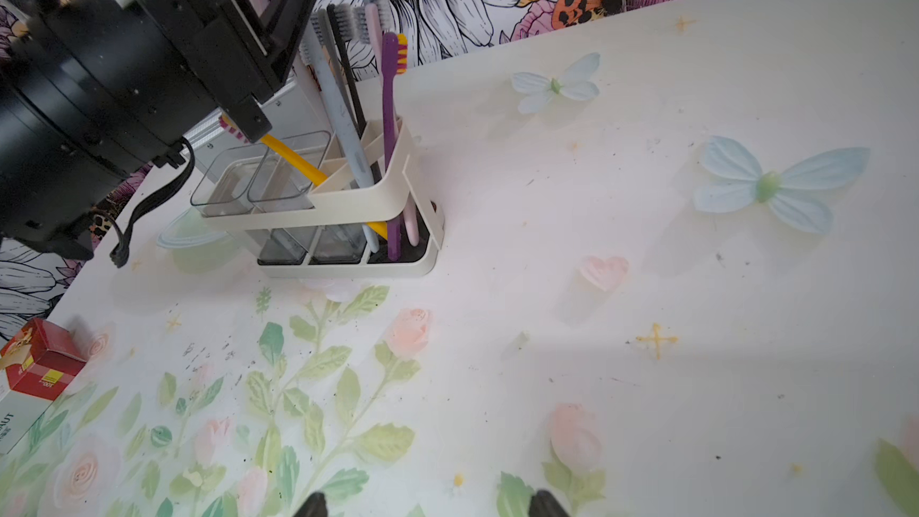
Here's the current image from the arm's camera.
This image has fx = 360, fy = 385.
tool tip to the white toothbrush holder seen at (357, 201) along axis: 0.23 m
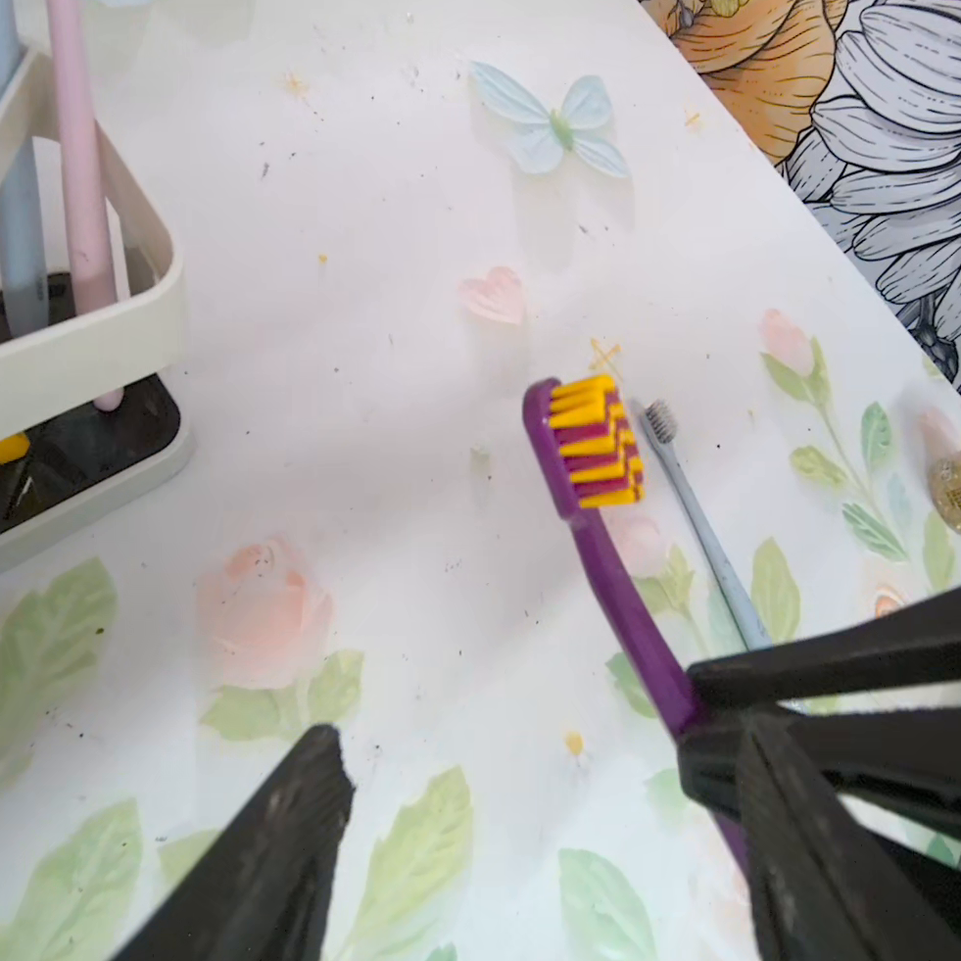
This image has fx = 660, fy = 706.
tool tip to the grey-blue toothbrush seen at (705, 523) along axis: 0.21 m
